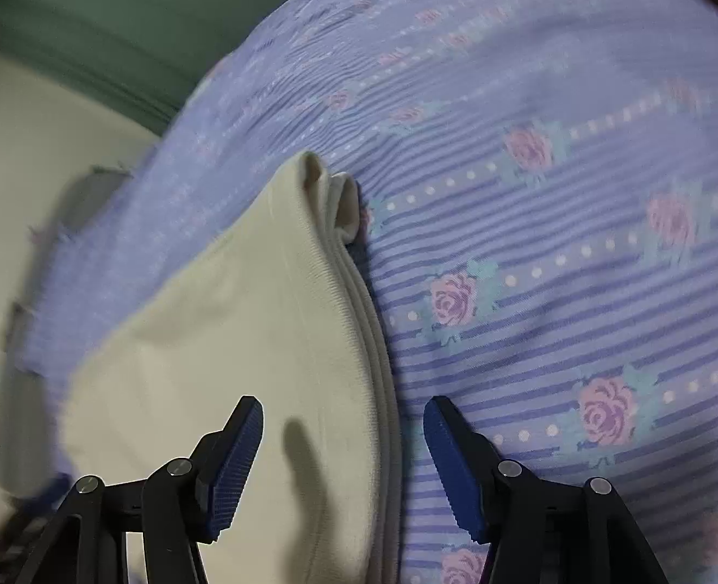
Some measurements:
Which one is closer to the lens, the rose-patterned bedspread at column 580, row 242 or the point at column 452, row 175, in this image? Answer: The rose-patterned bedspread at column 580, row 242 is closest.
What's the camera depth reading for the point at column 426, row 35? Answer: 6.7 inches, roughly.
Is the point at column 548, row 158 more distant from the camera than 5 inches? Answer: no
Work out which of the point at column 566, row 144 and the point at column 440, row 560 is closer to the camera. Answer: Going with the point at column 440, row 560.
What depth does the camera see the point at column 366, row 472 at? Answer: About 3.4 inches from the camera.
